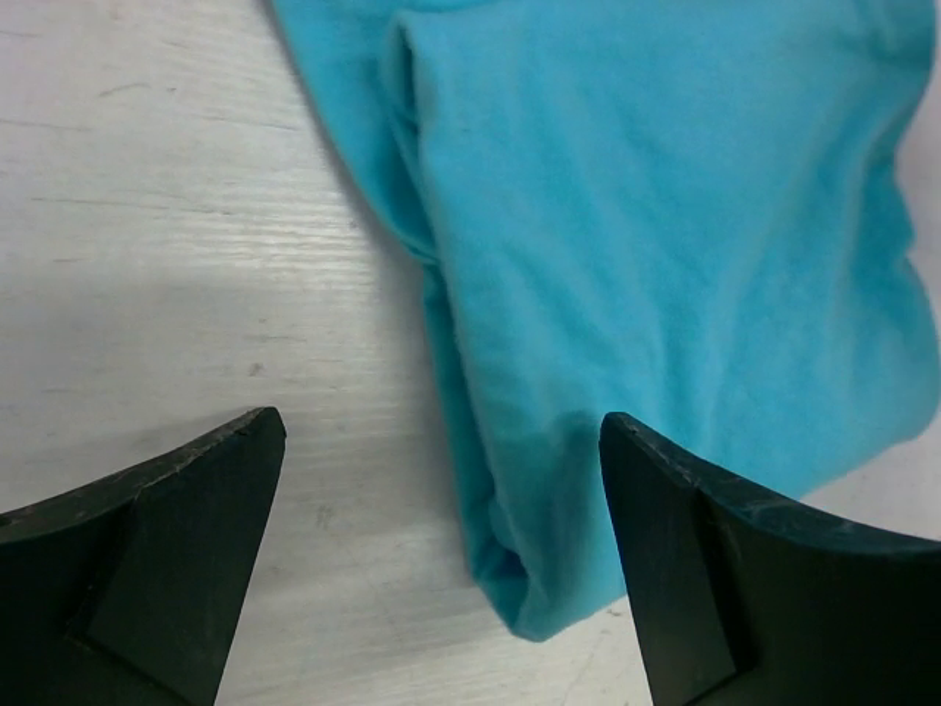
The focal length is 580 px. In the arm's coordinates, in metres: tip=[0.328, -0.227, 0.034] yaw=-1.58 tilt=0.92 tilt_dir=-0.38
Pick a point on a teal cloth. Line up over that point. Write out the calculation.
Teal cloth: at (641, 197)
Spot straight below the gripper: (412, 413)
Error right in the image ≈ 0.061 m
Error up in the image ≈ 0.062 m
Image right, in the arm's axes = (cos(yaw), sin(yaw)) = (cos(-1.58), sin(-1.58)) = (-0.009, -1.000)
Image up, in the arm's axes = (-sin(yaw), cos(yaw)) = (1.000, -0.009)
Move = error right * image right + error up * image up = 0.061 * (-0.009, -1.000) + 0.062 * (1.000, -0.009) = (0.061, -0.062) m
Goal = tip + move = (0.328, -0.227) + (0.061, -0.062) = (0.389, -0.289) m
Distance to move = sqrt(0.061^2 + (-0.062)^2) = 0.087 m
Lined up to begin with (within 0.02 m)? 0.087 >= 0.02, so no
